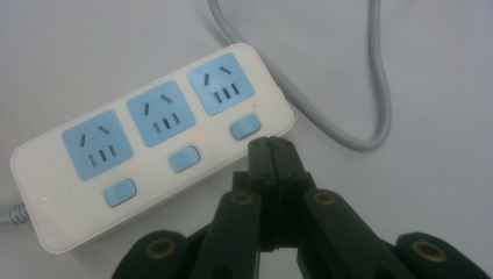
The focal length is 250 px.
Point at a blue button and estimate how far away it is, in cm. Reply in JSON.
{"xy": [244, 126], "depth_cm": 15.8}
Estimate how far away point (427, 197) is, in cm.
18.7
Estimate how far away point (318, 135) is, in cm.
19.1
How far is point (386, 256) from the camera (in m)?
0.05
